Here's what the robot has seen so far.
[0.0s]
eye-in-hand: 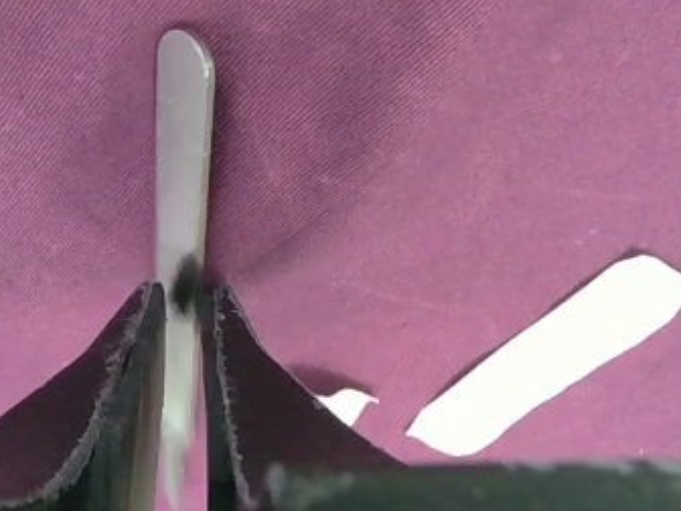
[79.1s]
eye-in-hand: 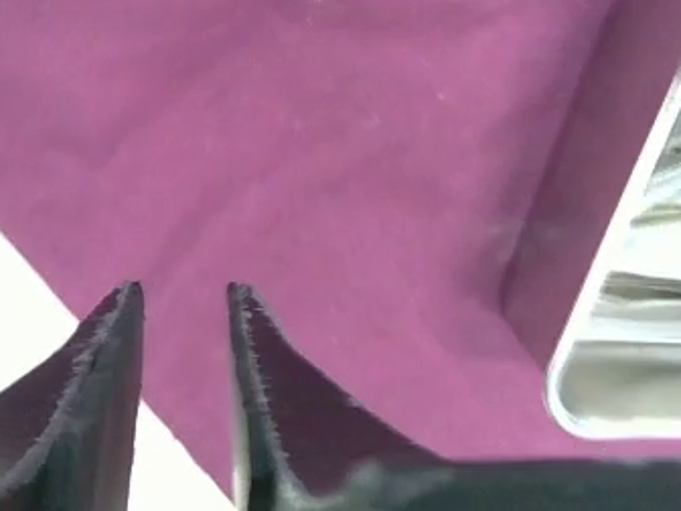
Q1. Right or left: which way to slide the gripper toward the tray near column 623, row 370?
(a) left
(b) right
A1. b

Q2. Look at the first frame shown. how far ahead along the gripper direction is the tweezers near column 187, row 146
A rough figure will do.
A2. 1 cm.

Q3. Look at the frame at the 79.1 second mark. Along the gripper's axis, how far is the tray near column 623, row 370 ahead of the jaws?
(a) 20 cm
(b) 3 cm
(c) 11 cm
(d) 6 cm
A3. d

